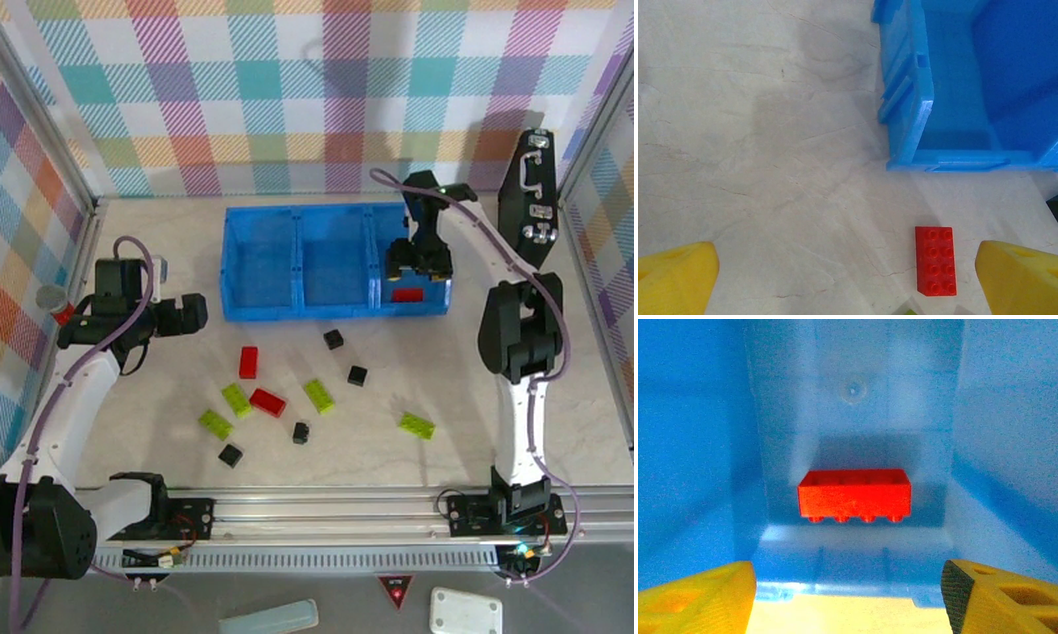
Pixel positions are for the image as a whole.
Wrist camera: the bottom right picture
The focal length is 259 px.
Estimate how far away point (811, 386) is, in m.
0.158
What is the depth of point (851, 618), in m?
0.215
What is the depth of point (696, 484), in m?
0.114
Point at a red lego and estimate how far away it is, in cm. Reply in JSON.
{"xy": [854, 495], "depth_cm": 14.7}
